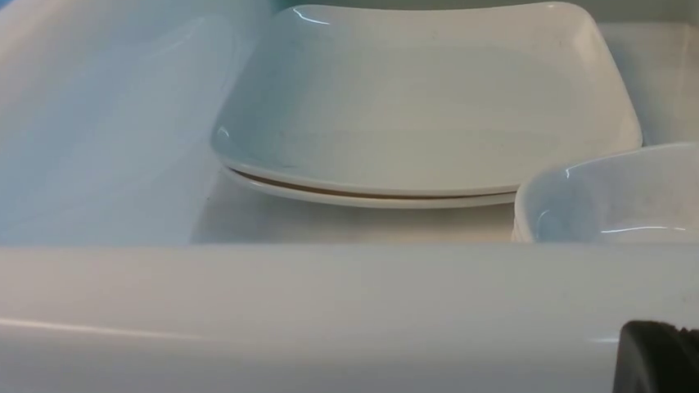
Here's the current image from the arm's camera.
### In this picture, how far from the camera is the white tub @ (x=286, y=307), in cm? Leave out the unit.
13

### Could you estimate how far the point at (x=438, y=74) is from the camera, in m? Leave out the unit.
0.50

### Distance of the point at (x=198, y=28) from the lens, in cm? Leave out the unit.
42

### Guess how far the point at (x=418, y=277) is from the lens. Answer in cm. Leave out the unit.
13

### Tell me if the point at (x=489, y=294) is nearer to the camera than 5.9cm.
No

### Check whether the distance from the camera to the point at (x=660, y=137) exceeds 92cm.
No

